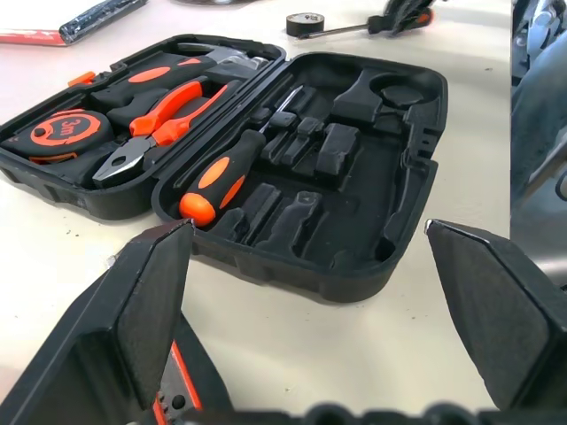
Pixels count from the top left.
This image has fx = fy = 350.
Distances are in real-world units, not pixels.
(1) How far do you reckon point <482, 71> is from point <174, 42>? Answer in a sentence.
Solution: The actual distance between point <482, 71> and point <174, 42> is close to 34.1 centimeters.
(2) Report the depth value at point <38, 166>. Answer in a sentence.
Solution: The estimated depth of point <38, 166> from the camera is 21.8 centimeters.
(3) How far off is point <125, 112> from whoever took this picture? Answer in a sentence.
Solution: Seen from the camera, point <125, 112> lies at a depth of 27.0 centimeters.
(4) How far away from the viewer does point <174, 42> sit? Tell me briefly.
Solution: The distance between the lens and point <174, 42> is 38.1 centimeters.
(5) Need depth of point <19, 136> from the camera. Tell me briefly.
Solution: The camera sees point <19, 136> at a depth of 24.4 centimeters.
